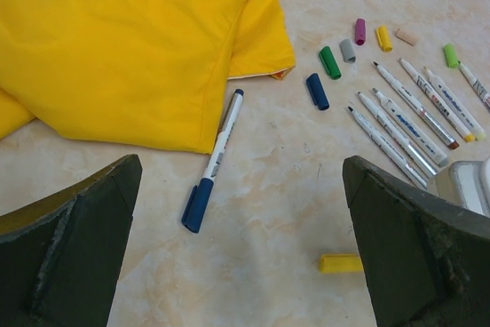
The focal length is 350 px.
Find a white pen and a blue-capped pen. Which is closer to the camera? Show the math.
White pen: pixel (438, 83), depth: about 43.8 cm
Blue-capped pen: pixel (193, 215), depth: about 25.3 cm
Depths: 25.3 < 43.8
Closer: blue-capped pen
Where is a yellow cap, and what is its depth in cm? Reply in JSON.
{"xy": [341, 262], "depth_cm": 26.8}
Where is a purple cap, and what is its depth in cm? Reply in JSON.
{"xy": [361, 27], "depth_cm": 45.1}
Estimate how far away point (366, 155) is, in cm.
34.7
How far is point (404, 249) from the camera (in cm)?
9.3
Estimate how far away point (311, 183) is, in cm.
31.0
